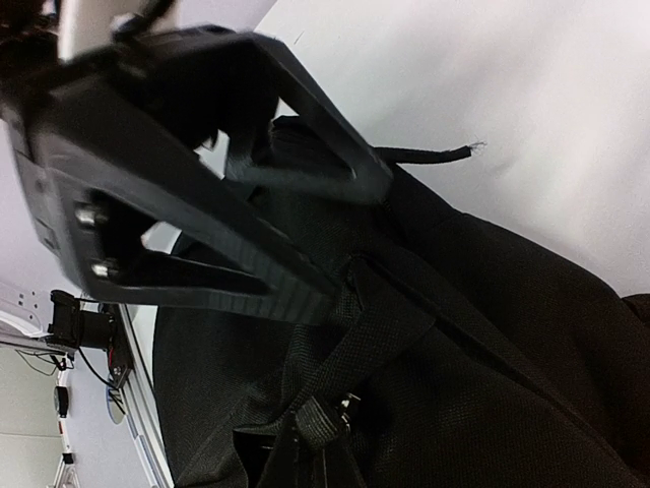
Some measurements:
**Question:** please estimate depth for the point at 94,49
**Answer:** 9.6 cm or so.

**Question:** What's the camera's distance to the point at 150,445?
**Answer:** Looks like 39.4 cm.

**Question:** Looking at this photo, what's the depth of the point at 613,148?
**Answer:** 17.6 cm.

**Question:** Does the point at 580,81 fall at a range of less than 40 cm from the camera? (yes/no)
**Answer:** Yes.

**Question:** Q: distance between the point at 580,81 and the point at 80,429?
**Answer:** That's roughly 99.7 cm.

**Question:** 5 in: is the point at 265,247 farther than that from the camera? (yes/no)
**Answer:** No.

